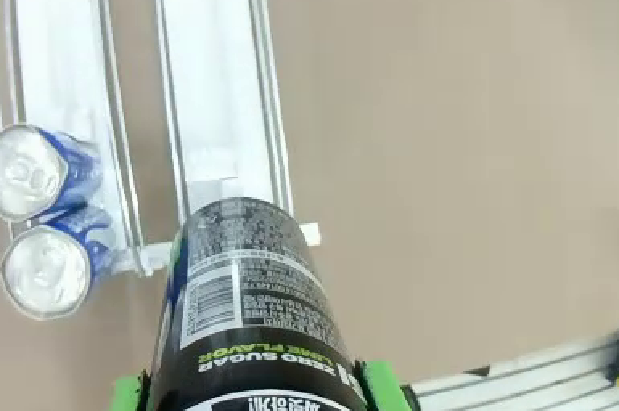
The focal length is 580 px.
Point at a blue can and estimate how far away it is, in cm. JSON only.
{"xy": [50, 267], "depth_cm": 30.2}
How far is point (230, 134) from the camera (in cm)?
43.6
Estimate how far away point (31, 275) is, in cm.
30.2
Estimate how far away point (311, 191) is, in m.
0.452
